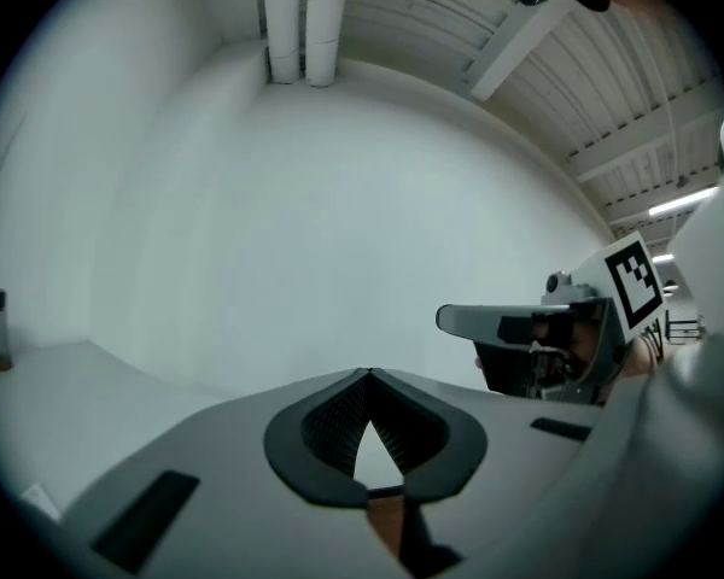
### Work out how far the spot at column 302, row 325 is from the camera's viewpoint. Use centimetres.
68.5 centimetres

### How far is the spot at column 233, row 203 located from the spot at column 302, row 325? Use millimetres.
601 millimetres

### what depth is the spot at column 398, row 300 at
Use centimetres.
75.5 centimetres

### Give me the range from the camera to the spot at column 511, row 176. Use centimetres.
95.5 centimetres

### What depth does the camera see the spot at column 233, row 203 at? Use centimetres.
64.4 centimetres

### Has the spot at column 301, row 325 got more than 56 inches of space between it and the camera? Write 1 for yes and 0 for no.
0

